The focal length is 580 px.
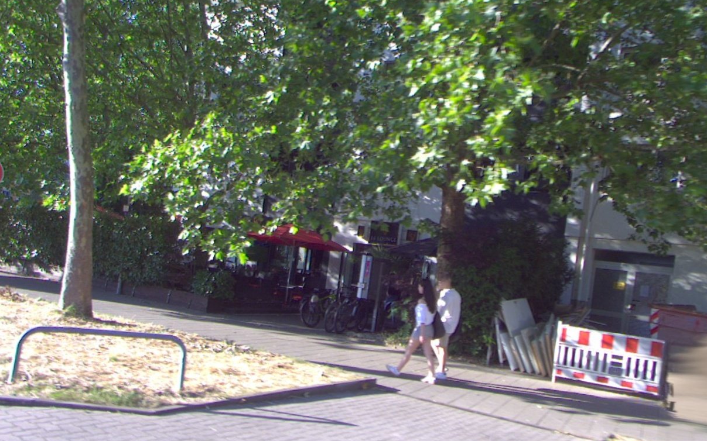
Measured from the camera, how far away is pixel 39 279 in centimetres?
1926

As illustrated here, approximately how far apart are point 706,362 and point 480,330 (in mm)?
4023

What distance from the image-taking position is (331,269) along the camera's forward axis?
21432 millimetres

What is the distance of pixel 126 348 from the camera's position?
25.1 feet

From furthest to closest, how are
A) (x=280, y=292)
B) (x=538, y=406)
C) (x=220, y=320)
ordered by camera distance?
(x=280, y=292)
(x=220, y=320)
(x=538, y=406)

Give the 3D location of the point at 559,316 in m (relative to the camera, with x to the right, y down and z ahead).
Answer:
(5.05, 2.26, 13.86)

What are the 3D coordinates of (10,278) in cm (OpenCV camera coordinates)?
(-1072, 178, 1828)

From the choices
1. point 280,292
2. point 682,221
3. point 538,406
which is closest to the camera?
point 682,221

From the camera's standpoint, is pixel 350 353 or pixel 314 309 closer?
pixel 350 353

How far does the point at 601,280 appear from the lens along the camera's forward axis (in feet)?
54.6

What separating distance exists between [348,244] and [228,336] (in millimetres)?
10049

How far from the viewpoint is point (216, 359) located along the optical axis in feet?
26.1

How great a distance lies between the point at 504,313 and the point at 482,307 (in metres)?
0.52

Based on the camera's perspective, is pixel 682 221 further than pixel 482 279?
No

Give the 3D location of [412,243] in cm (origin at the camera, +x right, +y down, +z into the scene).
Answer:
(175, 65, 1697)

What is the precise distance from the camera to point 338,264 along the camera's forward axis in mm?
21313

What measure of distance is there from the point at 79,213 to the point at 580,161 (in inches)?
310

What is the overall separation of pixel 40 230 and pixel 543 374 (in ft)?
52.7

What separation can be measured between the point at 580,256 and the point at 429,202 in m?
5.17

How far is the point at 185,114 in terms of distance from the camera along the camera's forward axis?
11.9 meters

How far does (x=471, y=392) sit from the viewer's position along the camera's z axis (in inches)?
336

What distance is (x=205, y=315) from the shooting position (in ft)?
49.4

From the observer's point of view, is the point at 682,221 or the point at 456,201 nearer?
the point at 682,221
